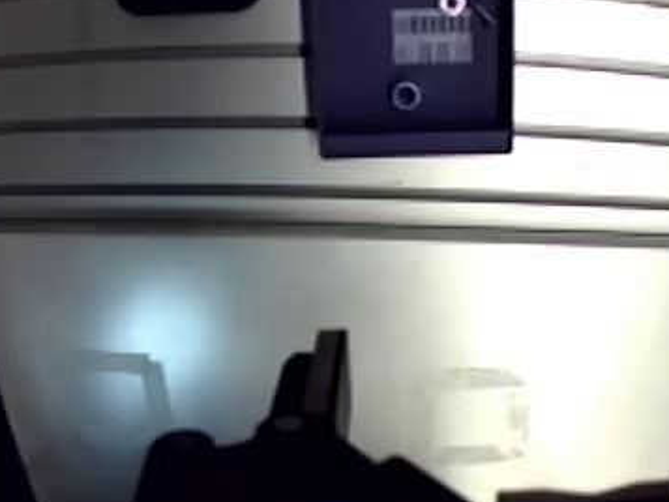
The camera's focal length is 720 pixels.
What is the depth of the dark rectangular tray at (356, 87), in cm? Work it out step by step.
Real size ≈ 13.1 cm
Edges: (304, 30), (512, 25)
Apparent size = √((512 - 304)² + (30 - 25)²) = 208 px
Distance from the camera = focal length · real size / apparent size = 720 · 13.1 / 208 = 45.3 cm
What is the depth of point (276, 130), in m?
0.481
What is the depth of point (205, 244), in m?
0.500
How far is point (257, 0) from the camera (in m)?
0.442
